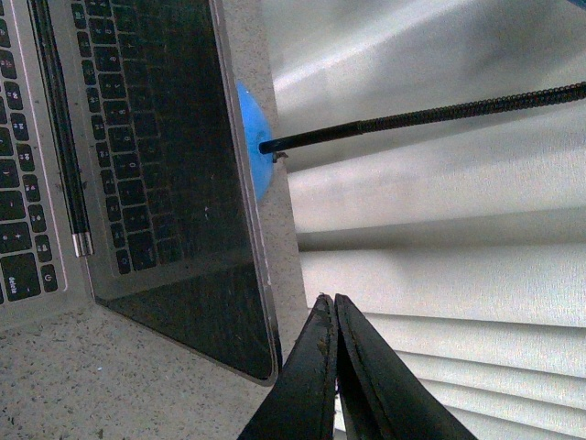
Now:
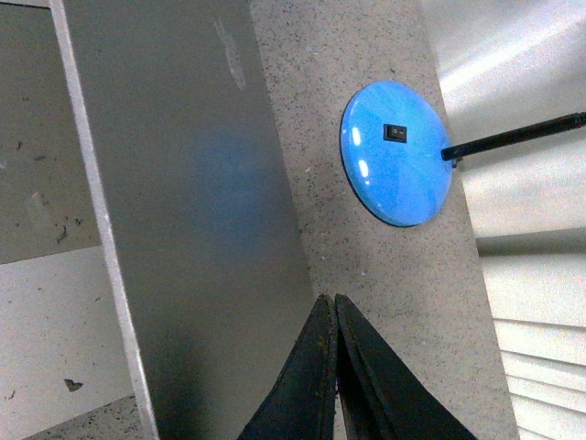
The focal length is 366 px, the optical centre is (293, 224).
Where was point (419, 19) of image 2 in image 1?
[258, 16]
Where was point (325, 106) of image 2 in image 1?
hidden
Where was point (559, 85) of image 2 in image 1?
[364, 99]
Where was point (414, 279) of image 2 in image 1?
hidden
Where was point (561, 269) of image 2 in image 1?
[359, 263]
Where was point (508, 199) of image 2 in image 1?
[322, 197]
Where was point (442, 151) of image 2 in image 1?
[260, 144]
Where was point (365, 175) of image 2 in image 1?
hidden
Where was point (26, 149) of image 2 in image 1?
out of view
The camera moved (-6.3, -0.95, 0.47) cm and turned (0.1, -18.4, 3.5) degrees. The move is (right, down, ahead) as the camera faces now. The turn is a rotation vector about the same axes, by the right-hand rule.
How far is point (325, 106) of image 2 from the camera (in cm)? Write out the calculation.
Same point in image 1: hidden, so can't triangulate
Depth by eye ≈ 31.3 cm
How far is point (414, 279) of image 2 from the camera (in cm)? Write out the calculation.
Same point in image 1: hidden, so can't triangulate
Depth by eye ≈ 34.3 cm
